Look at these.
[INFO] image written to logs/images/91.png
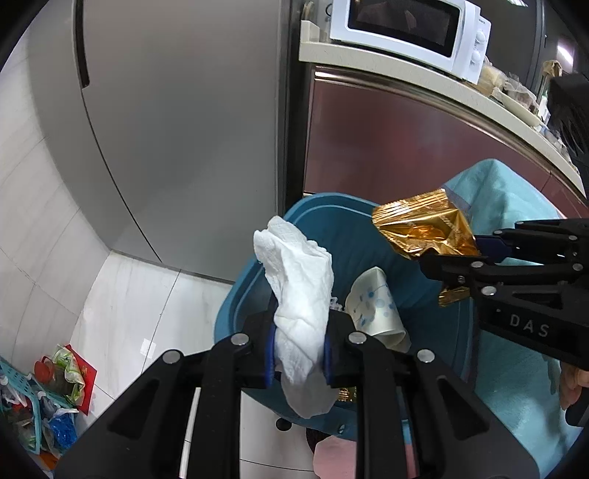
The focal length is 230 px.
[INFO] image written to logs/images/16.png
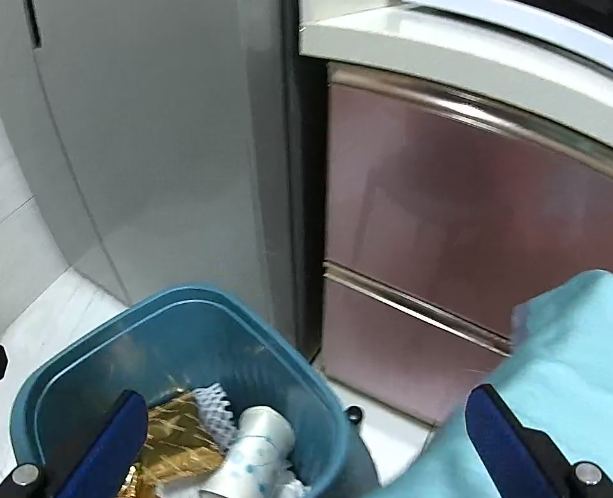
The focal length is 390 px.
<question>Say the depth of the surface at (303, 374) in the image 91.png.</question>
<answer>8.0 centimetres</answer>
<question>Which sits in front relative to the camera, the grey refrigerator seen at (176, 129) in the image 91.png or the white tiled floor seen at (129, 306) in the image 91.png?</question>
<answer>The grey refrigerator</answer>
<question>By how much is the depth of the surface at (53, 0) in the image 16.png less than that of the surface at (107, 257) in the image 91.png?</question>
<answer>45.0 centimetres</answer>
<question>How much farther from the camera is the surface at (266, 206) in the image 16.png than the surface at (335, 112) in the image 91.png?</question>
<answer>14.5 centimetres</answer>
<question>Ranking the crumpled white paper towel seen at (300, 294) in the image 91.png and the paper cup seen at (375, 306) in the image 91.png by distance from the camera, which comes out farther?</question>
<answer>The paper cup</answer>
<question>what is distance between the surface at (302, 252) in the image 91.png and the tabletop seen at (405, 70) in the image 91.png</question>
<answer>39.8 centimetres</answer>
